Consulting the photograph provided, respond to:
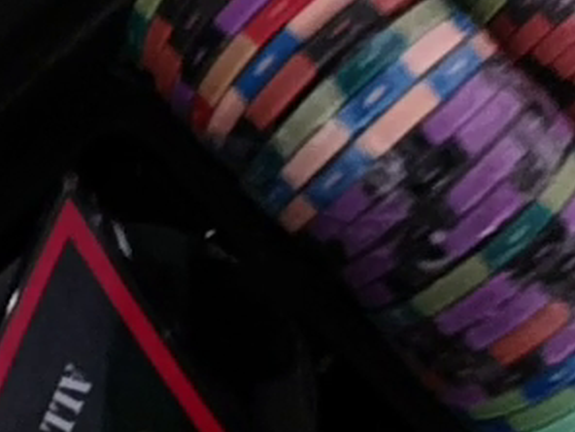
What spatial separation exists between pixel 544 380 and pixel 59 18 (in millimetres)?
75

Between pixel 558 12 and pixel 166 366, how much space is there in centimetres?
7.3

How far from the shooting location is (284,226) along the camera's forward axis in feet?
0.289

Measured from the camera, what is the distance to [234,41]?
0.076 meters

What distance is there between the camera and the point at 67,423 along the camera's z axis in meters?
0.087

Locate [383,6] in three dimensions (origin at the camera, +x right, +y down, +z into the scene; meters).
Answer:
(0.011, -0.024, 0.074)

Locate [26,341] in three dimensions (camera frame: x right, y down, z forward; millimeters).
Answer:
(-37, 17, 87)

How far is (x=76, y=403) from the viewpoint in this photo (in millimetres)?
87

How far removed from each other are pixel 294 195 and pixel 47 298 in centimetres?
3.8

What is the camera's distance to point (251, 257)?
0.306ft

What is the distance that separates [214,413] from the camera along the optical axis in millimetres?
88

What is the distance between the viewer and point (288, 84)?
0.245 ft

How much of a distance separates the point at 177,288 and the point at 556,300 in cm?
5.2

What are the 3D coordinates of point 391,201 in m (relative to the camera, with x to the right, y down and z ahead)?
(0.012, -0.002, 0.075)

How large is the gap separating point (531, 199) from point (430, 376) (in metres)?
0.027

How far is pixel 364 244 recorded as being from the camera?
7.9cm

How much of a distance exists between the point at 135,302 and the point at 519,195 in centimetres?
5.2

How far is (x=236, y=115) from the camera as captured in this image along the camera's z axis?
80 mm
